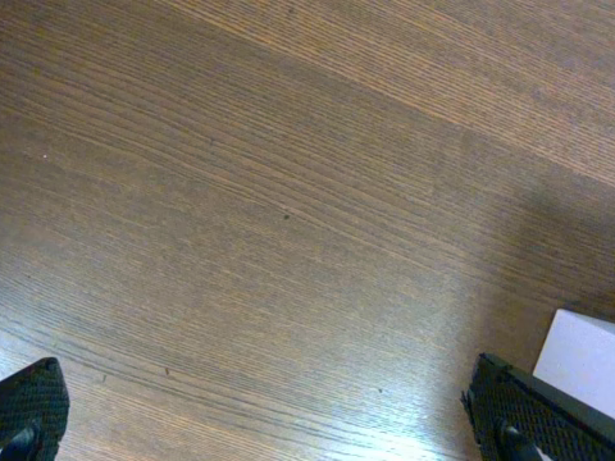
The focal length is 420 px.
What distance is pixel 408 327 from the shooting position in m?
0.324

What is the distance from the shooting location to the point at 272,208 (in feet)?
0.994

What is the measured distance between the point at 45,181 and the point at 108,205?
0.158 feet

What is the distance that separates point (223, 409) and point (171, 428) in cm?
4.4

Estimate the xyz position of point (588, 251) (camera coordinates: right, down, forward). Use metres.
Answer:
(0.211, 0.016, 0.330)

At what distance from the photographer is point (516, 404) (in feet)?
0.265

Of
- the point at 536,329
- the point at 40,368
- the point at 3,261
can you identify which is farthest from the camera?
the point at 536,329

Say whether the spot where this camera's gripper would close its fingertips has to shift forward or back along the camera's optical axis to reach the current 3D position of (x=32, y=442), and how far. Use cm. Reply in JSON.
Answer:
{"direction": "back", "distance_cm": 1.7}

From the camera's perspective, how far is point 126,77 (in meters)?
0.282

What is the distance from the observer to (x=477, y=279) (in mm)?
325

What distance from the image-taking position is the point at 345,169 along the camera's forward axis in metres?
0.305

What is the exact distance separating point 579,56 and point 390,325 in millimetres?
237

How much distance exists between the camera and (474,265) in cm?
32.3

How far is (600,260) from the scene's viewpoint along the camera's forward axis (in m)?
0.332

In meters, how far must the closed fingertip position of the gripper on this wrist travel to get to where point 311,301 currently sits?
0.221

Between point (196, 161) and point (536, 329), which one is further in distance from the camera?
point (536, 329)

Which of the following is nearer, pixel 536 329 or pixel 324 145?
pixel 324 145

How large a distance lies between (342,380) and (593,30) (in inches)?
12.31

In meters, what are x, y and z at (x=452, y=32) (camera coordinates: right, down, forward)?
(0.102, -0.139, 0.301)

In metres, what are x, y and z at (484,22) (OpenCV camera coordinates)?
(0.124, -0.147, 0.302)

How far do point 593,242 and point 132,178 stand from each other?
1.136 ft

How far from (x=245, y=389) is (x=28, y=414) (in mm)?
257

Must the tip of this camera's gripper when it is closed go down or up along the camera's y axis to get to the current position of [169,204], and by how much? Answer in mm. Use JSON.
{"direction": "up", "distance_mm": 53}

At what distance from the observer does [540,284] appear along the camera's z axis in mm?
330

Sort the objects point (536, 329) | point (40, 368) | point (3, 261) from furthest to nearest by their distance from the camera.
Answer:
point (536, 329), point (3, 261), point (40, 368)

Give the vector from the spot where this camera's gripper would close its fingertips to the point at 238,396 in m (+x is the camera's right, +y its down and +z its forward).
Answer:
(-0.044, 0.094, 0.223)
